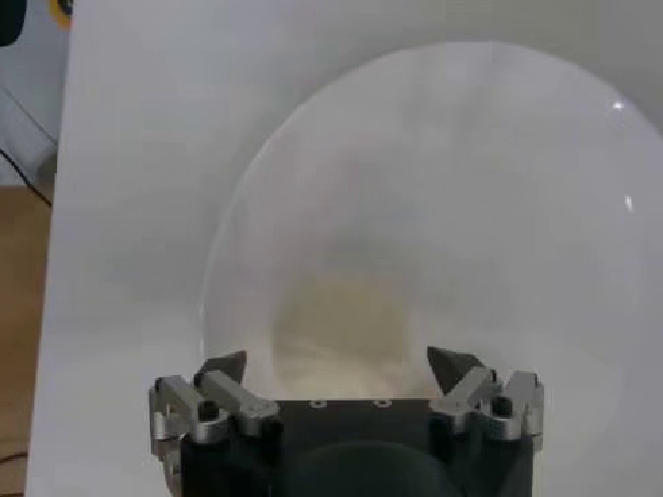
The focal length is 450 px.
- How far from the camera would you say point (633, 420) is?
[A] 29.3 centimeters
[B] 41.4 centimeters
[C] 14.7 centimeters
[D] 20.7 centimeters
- A
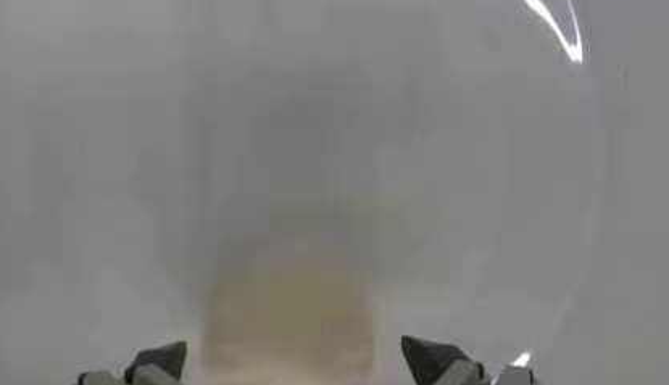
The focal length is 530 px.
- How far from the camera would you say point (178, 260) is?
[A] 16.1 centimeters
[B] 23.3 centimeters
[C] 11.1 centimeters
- B
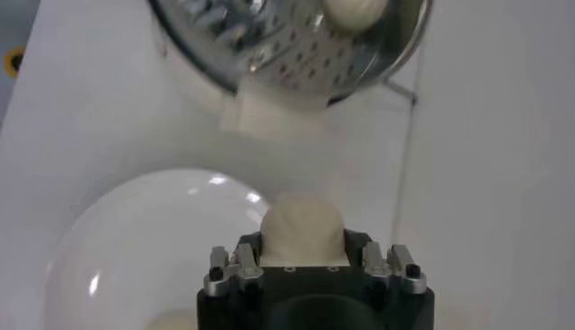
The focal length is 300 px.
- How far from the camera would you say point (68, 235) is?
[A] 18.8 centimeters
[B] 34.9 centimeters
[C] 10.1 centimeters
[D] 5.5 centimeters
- B
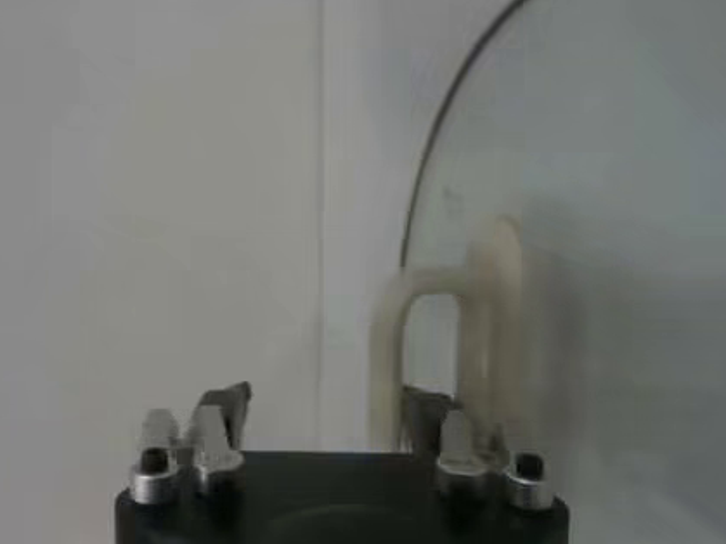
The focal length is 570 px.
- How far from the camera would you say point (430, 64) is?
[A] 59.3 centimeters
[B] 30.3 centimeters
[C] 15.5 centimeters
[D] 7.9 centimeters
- B
